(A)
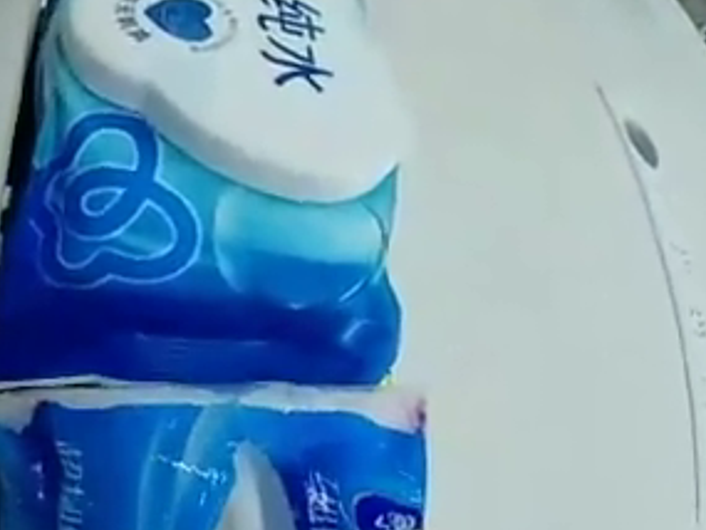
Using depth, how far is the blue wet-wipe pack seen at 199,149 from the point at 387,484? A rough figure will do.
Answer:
They're about 67 millimetres apart.
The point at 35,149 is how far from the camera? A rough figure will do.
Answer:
Looks like 84 millimetres.
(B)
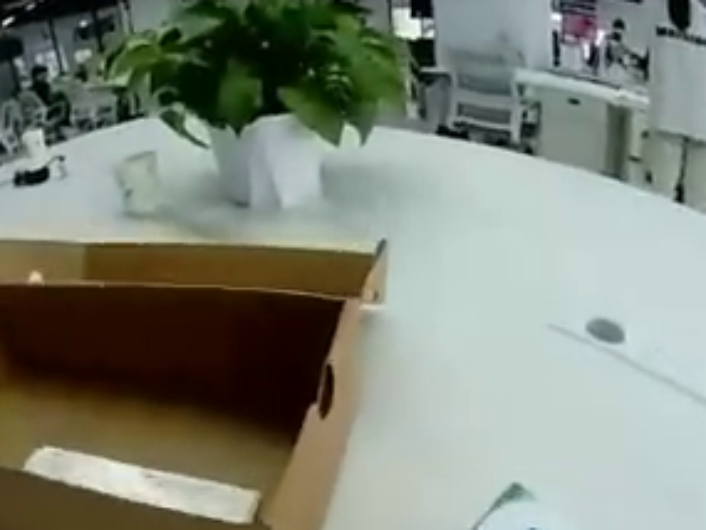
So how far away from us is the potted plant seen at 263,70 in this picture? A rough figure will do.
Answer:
Looks like 597 millimetres.
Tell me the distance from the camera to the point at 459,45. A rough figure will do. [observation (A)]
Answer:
About 263 millimetres from the camera.
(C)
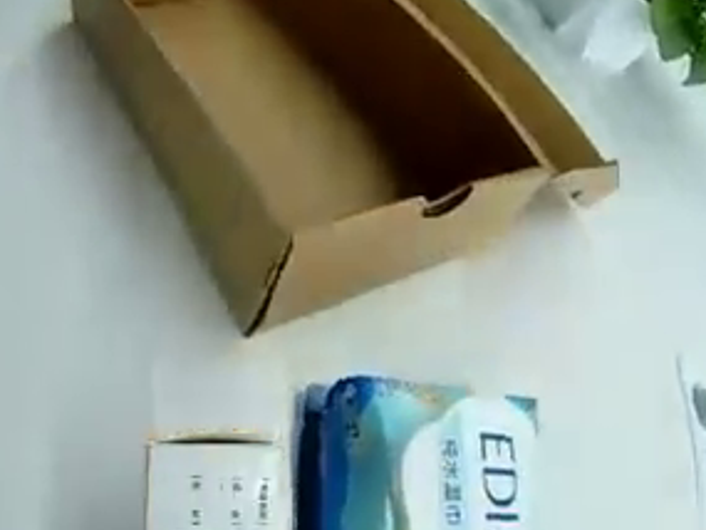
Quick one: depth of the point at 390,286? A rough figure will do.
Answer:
Depth: 292 millimetres.
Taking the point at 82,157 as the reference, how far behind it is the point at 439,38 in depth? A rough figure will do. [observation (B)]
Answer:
4229 millimetres, approximately.
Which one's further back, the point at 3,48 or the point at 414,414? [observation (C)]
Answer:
The point at 3,48 lies farther out.
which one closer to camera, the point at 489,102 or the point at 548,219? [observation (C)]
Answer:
The point at 489,102, by the look of it.
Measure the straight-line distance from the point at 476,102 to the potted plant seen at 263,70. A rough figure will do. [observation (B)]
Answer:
Looks like 2891 millimetres.
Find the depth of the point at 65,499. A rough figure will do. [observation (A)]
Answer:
Estimated at 62 millimetres.
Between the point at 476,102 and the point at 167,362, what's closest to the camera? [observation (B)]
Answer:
The point at 167,362 is closest.
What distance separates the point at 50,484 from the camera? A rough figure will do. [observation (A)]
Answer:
Close to 64 millimetres.
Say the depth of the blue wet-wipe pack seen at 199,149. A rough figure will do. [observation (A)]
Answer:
Roughly 88 millimetres.
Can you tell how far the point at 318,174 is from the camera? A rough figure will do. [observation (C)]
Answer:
Close to 311 millimetres.
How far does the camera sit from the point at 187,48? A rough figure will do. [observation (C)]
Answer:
Approximately 336 millimetres.
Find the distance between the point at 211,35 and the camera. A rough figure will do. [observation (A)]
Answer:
96 millimetres.
